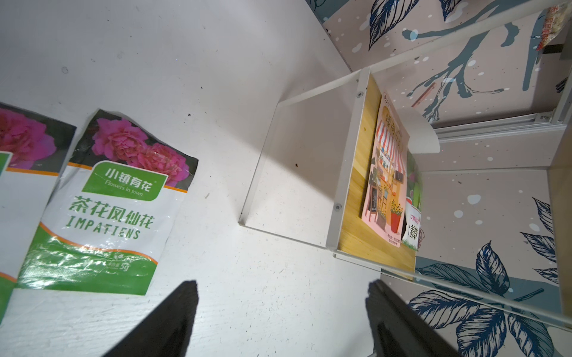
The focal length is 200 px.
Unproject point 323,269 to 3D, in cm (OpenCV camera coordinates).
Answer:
(9.0, 19.7, 44.3)

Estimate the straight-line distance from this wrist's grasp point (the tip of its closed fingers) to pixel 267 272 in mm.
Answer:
256

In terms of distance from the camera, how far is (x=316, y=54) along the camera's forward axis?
0.44 meters

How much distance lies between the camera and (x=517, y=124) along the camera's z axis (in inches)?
24.06

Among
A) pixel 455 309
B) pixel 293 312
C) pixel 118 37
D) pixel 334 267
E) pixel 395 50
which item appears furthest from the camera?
pixel 455 309

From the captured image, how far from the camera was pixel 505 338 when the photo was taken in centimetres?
51.8

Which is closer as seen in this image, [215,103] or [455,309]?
[215,103]

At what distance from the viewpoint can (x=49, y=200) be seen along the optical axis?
16.5cm

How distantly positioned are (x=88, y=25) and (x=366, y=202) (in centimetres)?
31.4

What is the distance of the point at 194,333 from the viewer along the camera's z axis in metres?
0.24

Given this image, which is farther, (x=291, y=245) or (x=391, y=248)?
(x=291, y=245)

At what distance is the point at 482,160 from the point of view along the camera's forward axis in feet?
2.17

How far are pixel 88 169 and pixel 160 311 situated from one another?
17.5 centimetres

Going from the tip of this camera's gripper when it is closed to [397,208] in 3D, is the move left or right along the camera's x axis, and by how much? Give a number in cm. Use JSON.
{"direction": "right", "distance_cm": 16.2}

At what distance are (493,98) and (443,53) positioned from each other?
24.5 centimetres

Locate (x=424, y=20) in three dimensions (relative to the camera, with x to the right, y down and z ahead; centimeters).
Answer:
(33.0, -33.6, 46.6)

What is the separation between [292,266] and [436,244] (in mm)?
583

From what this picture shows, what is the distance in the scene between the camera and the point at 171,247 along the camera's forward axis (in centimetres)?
23.0

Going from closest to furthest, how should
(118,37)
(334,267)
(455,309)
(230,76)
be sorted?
1. (118,37)
2. (230,76)
3. (334,267)
4. (455,309)

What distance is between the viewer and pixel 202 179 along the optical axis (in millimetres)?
258

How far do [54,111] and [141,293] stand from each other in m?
0.18

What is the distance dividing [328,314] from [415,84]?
26.28 inches

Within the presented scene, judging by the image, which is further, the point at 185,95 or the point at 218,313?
the point at 218,313

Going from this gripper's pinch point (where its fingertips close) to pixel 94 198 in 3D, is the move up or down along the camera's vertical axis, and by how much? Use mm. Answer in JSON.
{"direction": "up", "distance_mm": 30}

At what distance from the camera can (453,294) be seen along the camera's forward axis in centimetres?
60.8

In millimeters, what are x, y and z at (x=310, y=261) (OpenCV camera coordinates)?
(57, 167, 411)

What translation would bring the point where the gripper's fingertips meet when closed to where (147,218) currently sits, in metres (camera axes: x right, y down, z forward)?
(-0.143, -0.007, 0.117)
